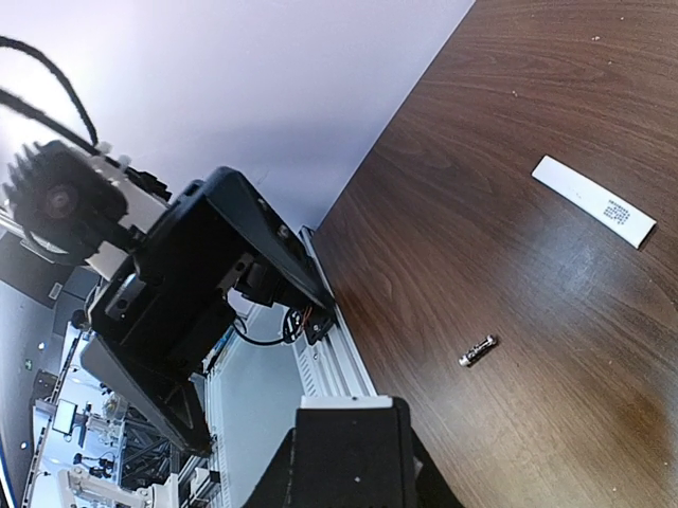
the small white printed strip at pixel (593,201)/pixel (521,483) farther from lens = the small white printed strip at pixel (593,201)
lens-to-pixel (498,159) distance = 40.3 centimeters
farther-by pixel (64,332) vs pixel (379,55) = 281.3 centimeters
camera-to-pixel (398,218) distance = 52.7 centimeters
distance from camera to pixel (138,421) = 283.9 centimeters
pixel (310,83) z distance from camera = 64.0 centimeters
